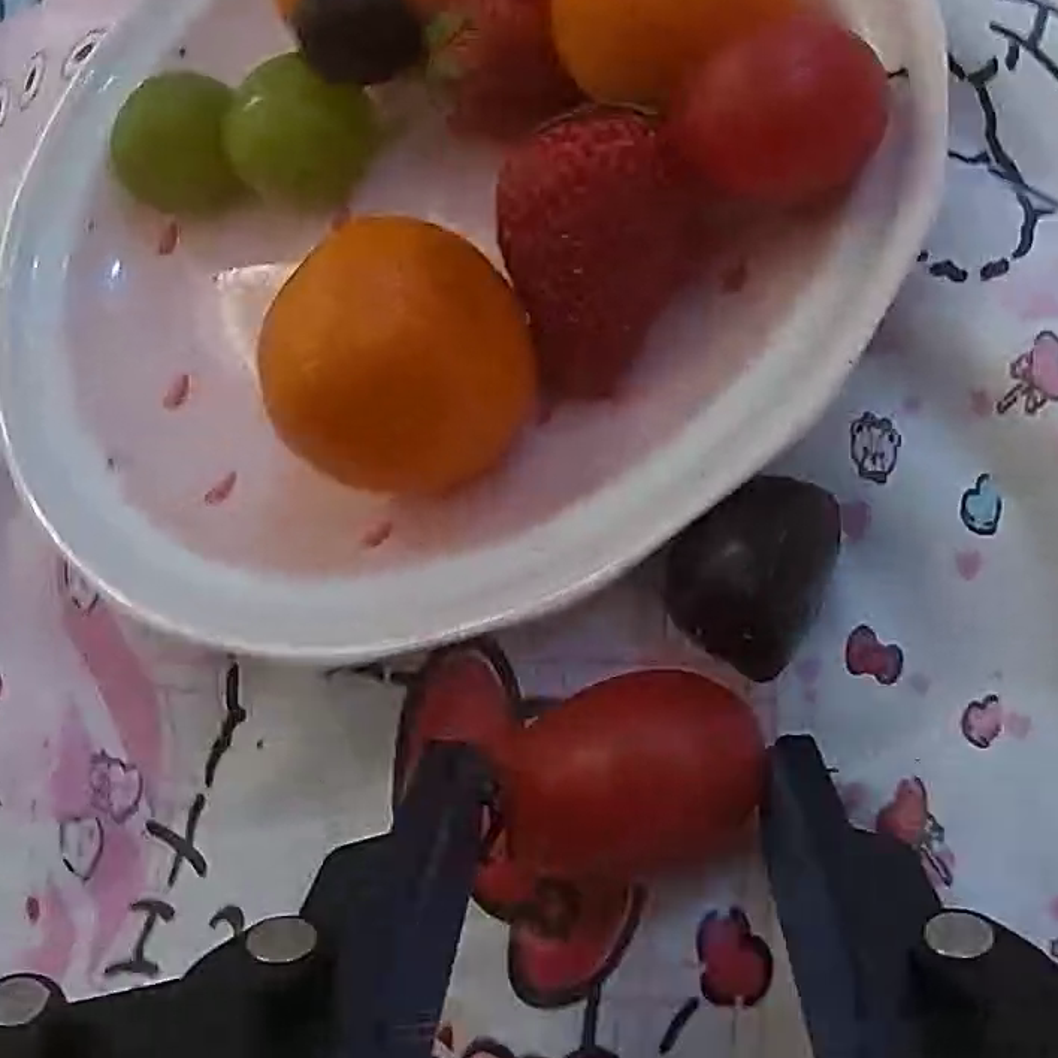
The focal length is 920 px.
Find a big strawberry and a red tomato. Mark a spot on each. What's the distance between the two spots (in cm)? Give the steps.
Big strawberry: pixel (594, 248), depth ~ 13.5 cm
Red tomato: pixel (632, 768), depth ~ 11.4 cm
Gap across the image ~ 7.3 cm
Depth gap = 13.5 - 11.4 = 2.1 cm
Straight-line distance = sqrt(gap across the image**2 + depth gap**2) = sqrt(7.3**2 + 2.1**2) = 7.6 cm
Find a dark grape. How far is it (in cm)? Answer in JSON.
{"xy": [359, 20], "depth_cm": 14.6}
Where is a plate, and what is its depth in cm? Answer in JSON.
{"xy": [62, 377], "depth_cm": 16.7}
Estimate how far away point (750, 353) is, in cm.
13.2
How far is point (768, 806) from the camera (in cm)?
11.2
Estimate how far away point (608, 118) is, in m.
0.13
